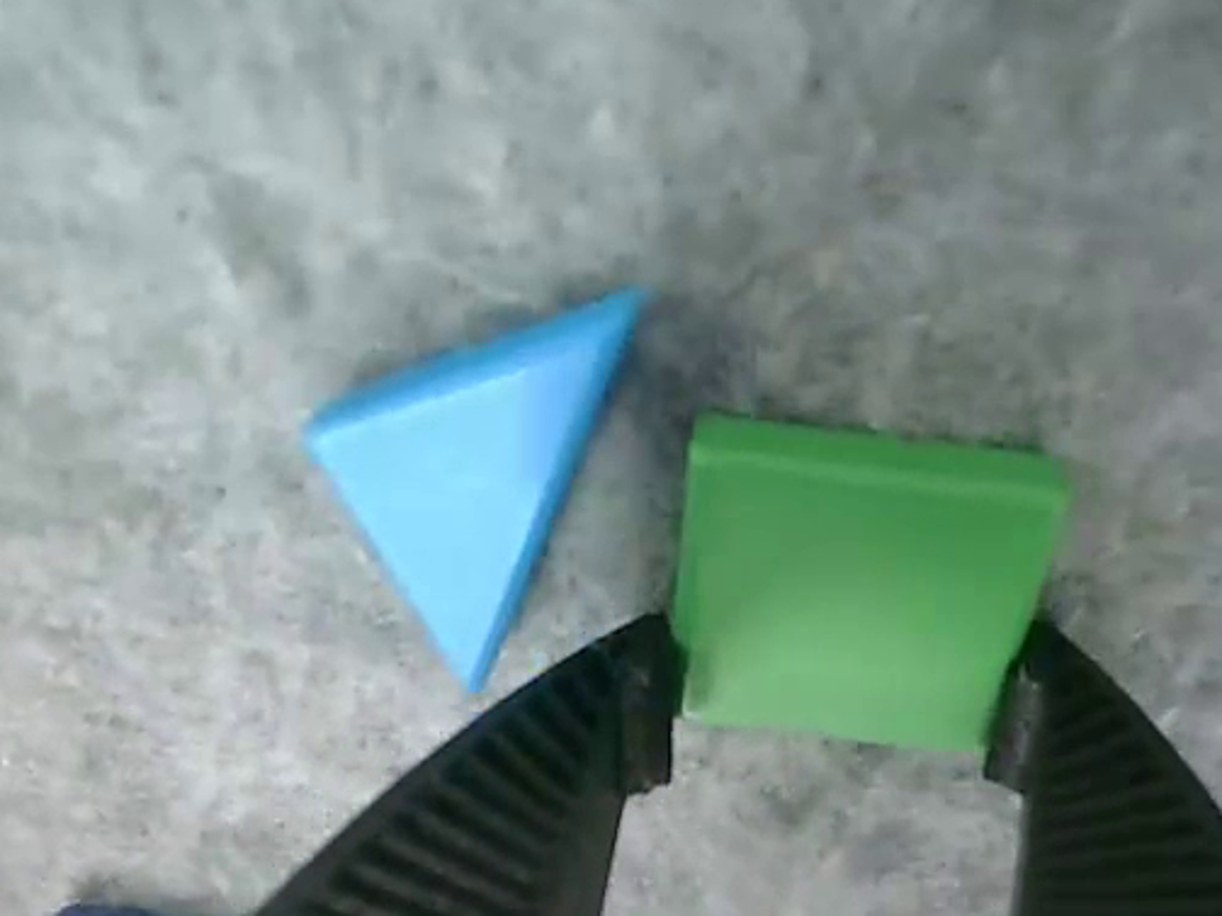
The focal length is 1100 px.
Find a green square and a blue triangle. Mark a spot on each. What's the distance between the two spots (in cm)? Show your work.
Green square: at (868, 560), depth ~ 10.3 cm
Blue triangle: at (470, 465), depth ~ 10.2 cm
Difference across the image ~ 3.8 cm
Depth difference = 10.3 - 10.2 = 0.1 cm
Straight-line distance = sqrt(difference across the image**2 + depth difference**2) = sqrt(3.8**2 + 0.1**2) = 3.8 cm
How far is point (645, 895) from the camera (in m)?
0.140
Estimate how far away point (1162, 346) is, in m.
0.099
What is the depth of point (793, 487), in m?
0.102
